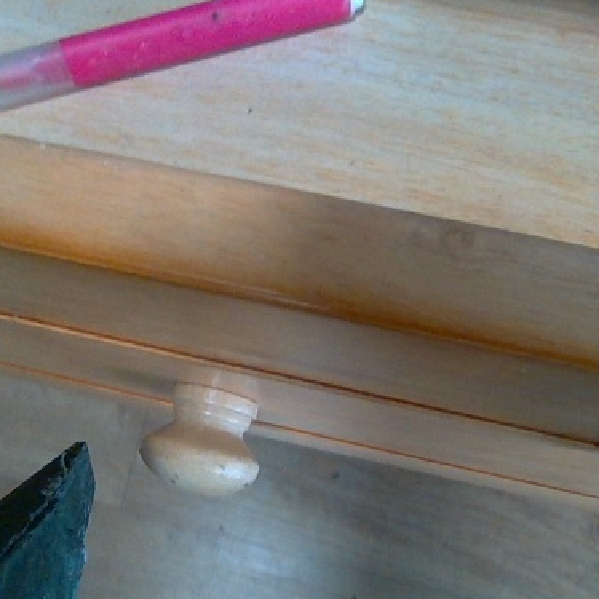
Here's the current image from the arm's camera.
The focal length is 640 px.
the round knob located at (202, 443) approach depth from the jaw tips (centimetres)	1.1
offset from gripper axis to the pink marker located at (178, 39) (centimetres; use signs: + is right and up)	[-3.8, 4.9]
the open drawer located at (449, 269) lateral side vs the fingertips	right
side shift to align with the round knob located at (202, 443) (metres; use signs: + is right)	-0.024
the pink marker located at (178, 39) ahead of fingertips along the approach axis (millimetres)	109
